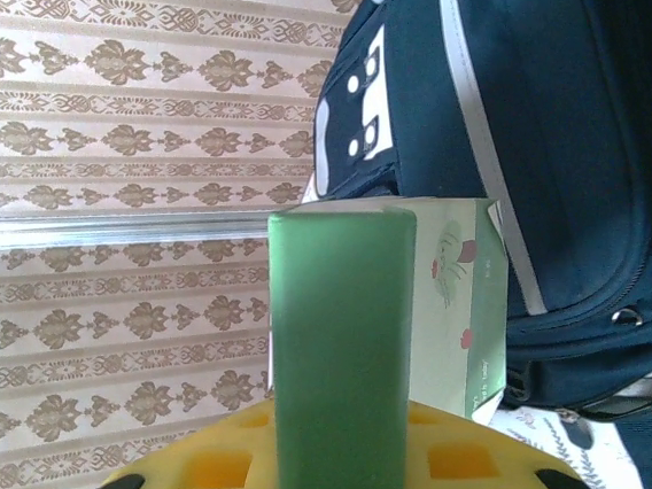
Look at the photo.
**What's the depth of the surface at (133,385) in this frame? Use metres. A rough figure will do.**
I'd say 0.73 metres.

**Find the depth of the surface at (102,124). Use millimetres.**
Its depth is about 643 millimetres.

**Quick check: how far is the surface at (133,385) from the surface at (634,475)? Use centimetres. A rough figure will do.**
Roughly 70 centimetres in a straight line.

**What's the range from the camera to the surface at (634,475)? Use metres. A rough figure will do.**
Looks like 0.25 metres.

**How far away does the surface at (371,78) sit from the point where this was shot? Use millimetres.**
374 millimetres.

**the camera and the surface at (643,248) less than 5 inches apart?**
No.

